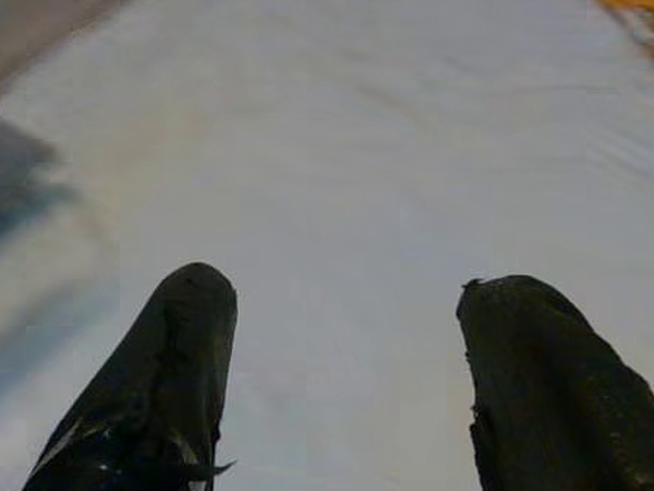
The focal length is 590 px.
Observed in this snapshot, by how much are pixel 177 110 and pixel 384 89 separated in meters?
0.208

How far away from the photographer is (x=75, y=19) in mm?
833

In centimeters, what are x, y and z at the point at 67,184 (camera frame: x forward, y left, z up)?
(47.6, 21.0, 4.9)

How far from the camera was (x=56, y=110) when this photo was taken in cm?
59.6

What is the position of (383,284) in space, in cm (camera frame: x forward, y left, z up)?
(37.6, -3.5, -2.5)

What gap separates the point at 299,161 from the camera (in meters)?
0.501

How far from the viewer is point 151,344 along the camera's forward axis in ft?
0.244

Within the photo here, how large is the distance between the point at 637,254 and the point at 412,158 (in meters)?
0.185

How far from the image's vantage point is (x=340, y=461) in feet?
0.915

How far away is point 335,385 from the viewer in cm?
31.3

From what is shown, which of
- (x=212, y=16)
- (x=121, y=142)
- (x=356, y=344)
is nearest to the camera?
(x=356, y=344)

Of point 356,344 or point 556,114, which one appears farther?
point 556,114

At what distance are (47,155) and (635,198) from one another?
1.424 ft

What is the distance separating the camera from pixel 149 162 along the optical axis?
0.503m

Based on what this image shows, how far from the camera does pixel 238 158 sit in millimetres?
505

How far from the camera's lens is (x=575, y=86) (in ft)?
1.951

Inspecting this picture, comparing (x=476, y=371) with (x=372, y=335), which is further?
(x=372, y=335)

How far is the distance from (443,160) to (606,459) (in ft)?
1.478

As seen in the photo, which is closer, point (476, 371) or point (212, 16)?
point (476, 371)

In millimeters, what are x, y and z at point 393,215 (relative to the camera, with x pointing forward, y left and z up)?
(436, -48, 21)

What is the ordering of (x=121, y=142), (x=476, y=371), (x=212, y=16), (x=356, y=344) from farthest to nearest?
(x=212, y=16) → (x=121, y=142) → (x=356, y=344) → (x=476, y=371)

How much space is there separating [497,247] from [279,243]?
0.147 meters
